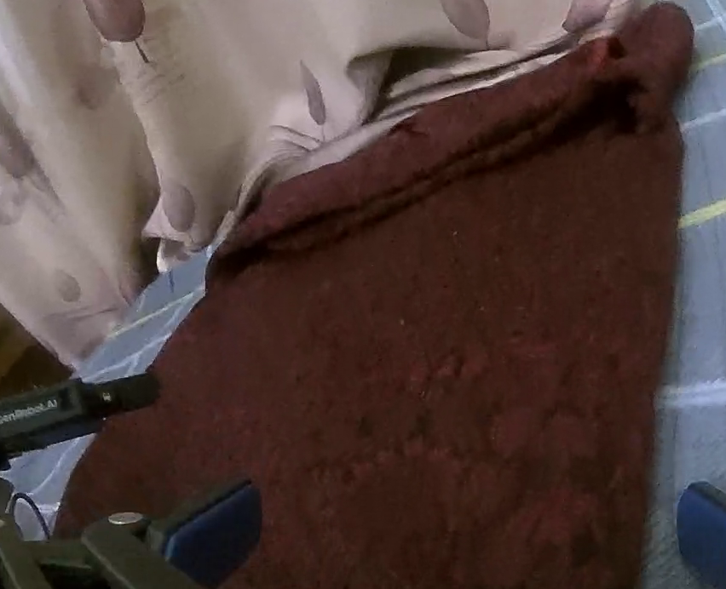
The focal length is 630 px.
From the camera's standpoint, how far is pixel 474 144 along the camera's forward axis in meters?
0.402

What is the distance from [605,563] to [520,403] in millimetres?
73

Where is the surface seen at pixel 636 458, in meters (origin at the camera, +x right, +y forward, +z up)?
(0.072, 0.153, -0.043)

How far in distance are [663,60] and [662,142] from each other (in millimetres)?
96

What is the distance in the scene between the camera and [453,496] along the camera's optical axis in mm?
183

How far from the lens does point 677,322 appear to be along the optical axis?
0.195m

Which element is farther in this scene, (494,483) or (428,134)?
(428,134)

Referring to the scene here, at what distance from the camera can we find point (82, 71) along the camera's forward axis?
884mm

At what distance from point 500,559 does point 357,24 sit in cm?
57.9

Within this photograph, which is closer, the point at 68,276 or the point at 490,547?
the point at 490,547

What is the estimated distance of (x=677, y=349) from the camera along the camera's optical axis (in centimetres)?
18.5

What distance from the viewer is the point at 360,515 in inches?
7.96

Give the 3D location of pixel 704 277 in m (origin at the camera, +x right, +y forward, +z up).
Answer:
(0.121, 0.204, 0.008)

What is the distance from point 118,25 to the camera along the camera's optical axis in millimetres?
682

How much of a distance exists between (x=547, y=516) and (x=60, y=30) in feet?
3.234

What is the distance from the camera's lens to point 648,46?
36.7 cm

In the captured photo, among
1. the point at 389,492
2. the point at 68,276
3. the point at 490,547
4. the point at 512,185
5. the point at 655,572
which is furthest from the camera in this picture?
the point at 68,276

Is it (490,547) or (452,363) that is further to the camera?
(452,363)

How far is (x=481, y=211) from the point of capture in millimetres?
342

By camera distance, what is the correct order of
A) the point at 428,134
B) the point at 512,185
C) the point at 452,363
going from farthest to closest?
the point at 428,134
the point at 512,185
the point at 452,363

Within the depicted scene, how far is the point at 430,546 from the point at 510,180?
0.788 feet

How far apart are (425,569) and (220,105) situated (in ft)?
2.459

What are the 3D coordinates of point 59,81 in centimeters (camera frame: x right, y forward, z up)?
(-47.5, 85.7, 32.6)
